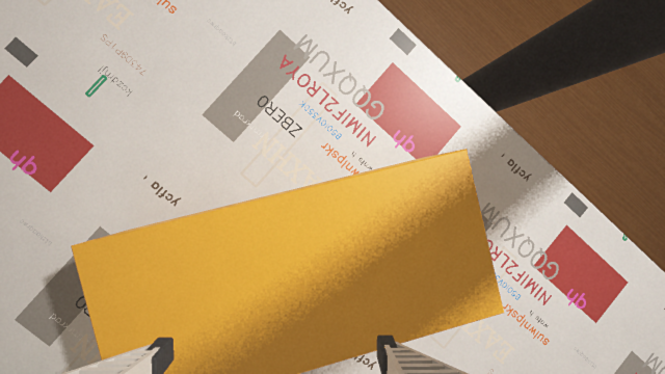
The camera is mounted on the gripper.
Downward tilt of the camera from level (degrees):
84
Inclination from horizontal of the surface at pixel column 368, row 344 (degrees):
0
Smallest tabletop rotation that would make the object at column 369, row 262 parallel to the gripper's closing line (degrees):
14
